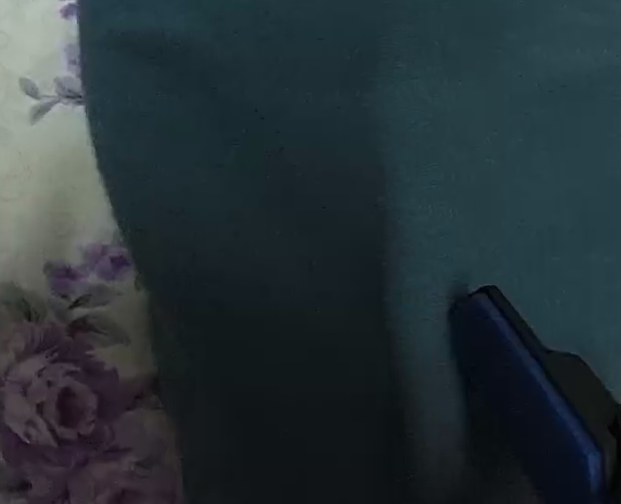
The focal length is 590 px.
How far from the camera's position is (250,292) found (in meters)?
0.12

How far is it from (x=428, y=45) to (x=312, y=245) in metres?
0.06

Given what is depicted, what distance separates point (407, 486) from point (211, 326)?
5.5 centimetres

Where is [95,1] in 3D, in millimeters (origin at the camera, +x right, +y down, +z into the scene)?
(-48, -56, 116)

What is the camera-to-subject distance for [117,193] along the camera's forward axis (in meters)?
0.12

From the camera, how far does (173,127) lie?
0.383 ft

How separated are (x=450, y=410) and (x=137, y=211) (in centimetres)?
7.9

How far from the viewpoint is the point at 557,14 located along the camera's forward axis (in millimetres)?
154

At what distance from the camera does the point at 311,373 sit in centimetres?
11.7

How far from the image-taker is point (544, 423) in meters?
0.09

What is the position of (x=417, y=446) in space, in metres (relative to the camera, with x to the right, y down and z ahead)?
(0.024, 0.042, 0.120)

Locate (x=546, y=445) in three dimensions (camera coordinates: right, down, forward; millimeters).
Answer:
(38, 33, 86)

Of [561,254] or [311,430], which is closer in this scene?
[311,430]

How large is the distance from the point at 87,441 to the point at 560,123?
137 mm

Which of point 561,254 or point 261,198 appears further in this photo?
point 561,254

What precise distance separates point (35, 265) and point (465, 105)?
0.339ft

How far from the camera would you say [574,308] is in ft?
0.46

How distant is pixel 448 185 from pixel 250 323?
54 millimetres

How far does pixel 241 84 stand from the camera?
0.12 m

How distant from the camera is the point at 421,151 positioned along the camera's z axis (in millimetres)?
129

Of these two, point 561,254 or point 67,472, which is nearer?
point 67,472
